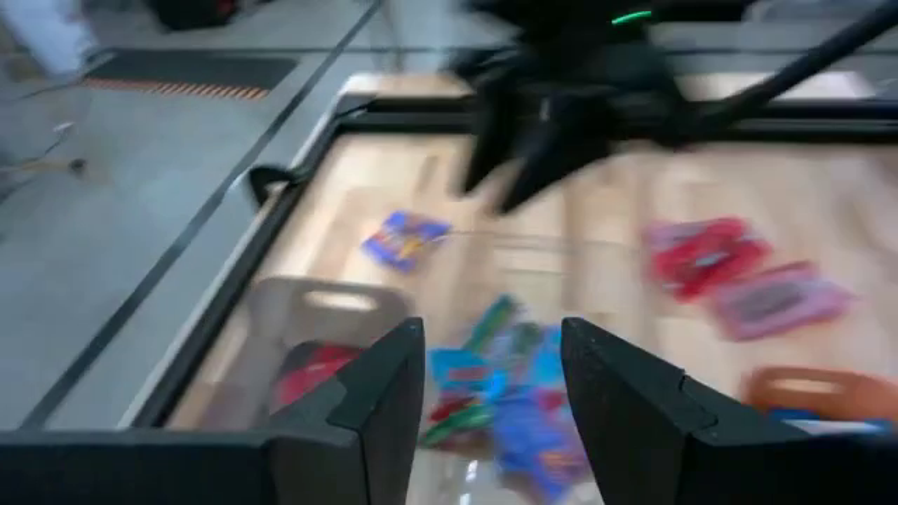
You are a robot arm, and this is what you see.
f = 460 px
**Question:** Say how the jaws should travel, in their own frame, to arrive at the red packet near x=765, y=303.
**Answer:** 26.4 centimetres right, then 11.9 centimetres down, then 26.3 centimetres forward.

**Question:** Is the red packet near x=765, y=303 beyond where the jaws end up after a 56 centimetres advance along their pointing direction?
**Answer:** No.

